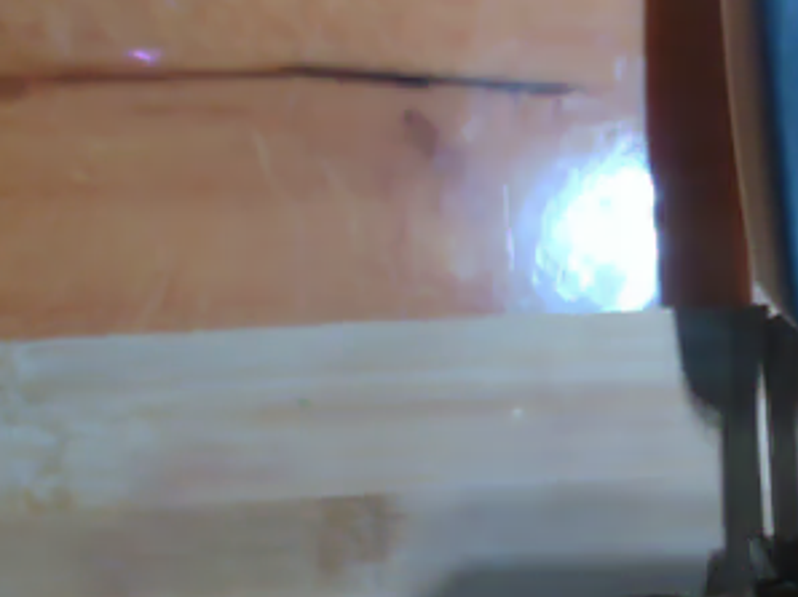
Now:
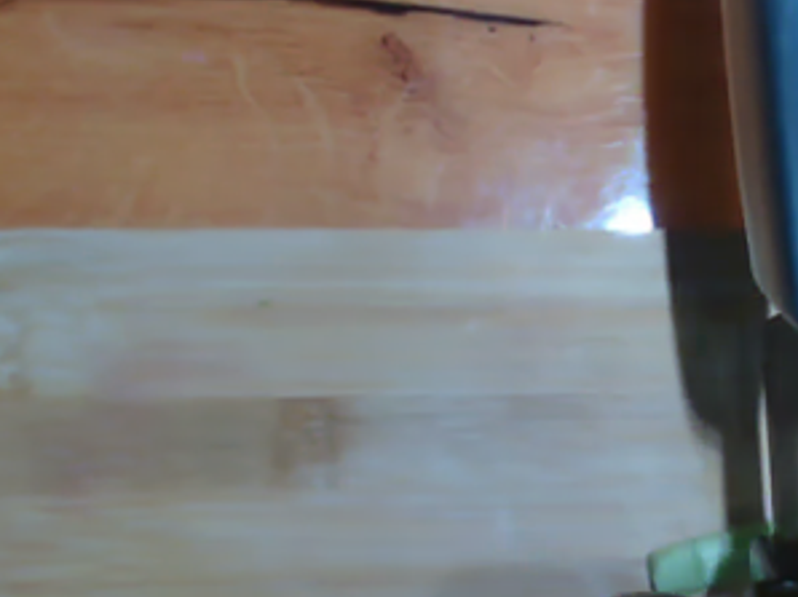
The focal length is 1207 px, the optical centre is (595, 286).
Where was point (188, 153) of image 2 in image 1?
[213, 241]
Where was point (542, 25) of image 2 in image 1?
[567, 91]
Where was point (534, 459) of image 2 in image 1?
[583, 547]
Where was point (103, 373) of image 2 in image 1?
[144, 481]
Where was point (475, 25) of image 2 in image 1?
[498, 94]
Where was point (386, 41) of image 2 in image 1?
[409, 116]
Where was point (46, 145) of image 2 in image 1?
[68, 240]
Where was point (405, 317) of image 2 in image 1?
[446, 409]
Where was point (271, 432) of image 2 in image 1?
[318, 532]
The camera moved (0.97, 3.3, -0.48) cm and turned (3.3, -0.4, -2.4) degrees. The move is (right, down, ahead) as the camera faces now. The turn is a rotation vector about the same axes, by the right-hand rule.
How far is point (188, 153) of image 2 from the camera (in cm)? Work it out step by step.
Match in image 1: (213, 241)
Lens distortion: small
Corrected for the turn = (213, 241) rotated by (-3.3, 0.4, 2.4) degrees = (223, 295)
Shift in y = 295 − 153 = 142 px
Pixels from centre = 295 − 286 = 9 px
Depth = (focal length × move down − pixels from centre × move ahead) ÷ shift = (1207 × 3.3 − 9 × (-0.48)) ÷ 142 = (3983.1 − (-4.32)) ÷ 142 = 3987.42 ÷ 142 = 28.1 cm
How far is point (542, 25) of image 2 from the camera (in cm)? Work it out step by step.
Match in image 1: (567, 91)
Lens distortion: small
Corrected for the turn = (567, 91) rotated by (-3.3, 0.4, 2.4) degrees = (582, 161)
Shift in y = 161 − 25 = 136 px
Pixels from centre = 161 − 286 = -125 px
Depth = (focal length × move down − pixels from centre × move ahead) ÷ shift = (1207 × 3.3 − (-125) × (-0.48)) ÷ 136 = (3983.1 − 60) ÷ 136 = 3923.1 ÷ 136 = 28.8 cm
